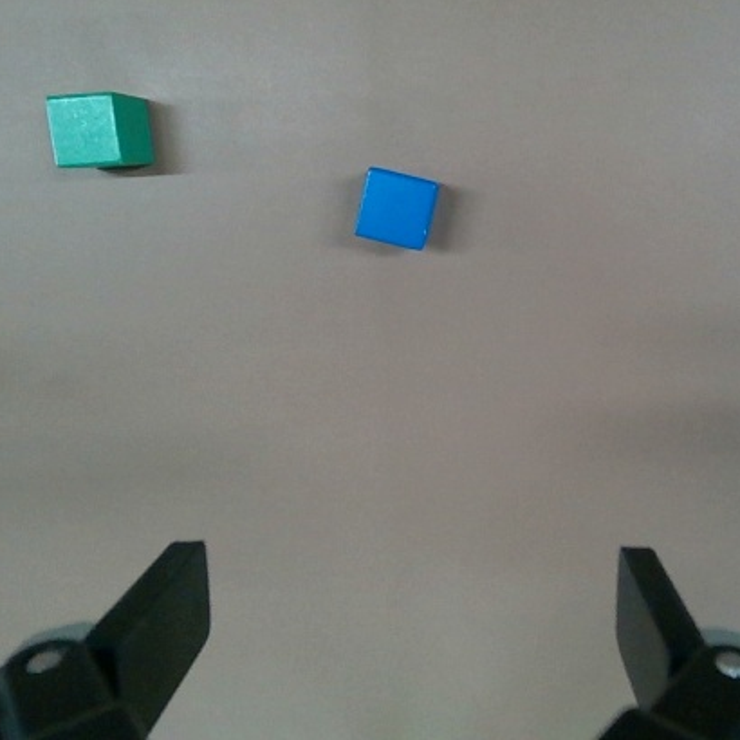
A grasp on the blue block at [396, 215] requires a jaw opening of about 4.8 cm.
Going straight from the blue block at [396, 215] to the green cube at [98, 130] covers 22.2 cm.
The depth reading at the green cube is 48.7 cm.
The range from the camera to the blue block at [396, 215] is 46.6 cm.
